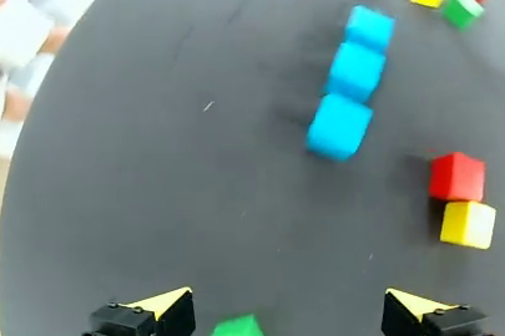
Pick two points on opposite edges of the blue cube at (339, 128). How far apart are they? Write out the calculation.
Physical span ≈ 3.1 cm
Endpoints: (314, 118), (362, 138)
Span in pixels = sqrt((362 - 314)^2 + (138 - 118)^2) = 52 px
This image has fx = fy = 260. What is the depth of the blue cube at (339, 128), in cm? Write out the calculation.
Depth = focal length * physical span / span in pixels = 260 * 3.1 / 52 = 15.5 cm
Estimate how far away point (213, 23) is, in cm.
18.7
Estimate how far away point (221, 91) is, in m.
0.18
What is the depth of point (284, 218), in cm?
17.9
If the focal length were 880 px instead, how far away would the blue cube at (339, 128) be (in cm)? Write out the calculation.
Depth = focal length * physical span / span in pixels = 880 * 3.1 / 52 = 52.5 cm
